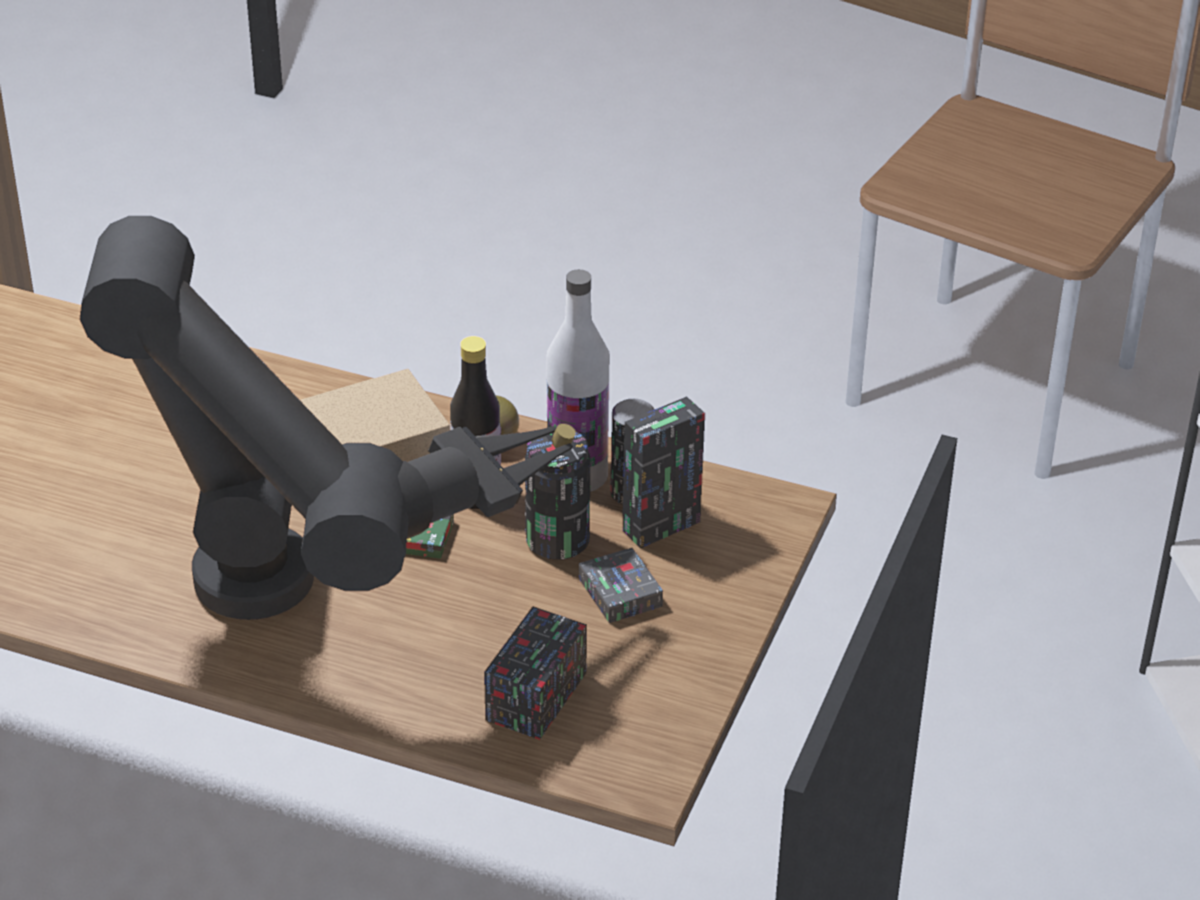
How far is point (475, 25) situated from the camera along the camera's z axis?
5.709 m

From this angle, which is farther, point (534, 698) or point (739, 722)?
point (739, 722)

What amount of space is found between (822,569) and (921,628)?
119.0 centimetres

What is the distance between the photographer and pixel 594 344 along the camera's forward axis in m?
3.002

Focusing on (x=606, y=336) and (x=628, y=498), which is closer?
(x=628, y=498)

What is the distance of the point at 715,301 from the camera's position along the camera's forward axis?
4.902 meters

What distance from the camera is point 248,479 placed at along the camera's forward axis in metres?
2.852

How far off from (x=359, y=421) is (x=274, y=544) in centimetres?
27.3

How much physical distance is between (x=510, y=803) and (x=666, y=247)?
1519mm

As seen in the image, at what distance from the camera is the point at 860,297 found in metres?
4.496

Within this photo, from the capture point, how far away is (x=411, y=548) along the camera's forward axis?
3023mm

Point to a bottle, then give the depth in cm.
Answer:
(581, 376), 300.6 cm

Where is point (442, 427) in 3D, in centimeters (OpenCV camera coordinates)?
(-19.3, -2.8, 309.1)

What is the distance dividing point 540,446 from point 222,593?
1.331 ft

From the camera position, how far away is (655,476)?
2.985 metres

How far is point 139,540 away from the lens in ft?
9.993

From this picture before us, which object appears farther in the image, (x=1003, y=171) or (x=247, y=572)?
(x=1003, y=171)

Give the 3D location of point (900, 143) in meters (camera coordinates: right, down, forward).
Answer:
(0.635, -0.648, 5.346)
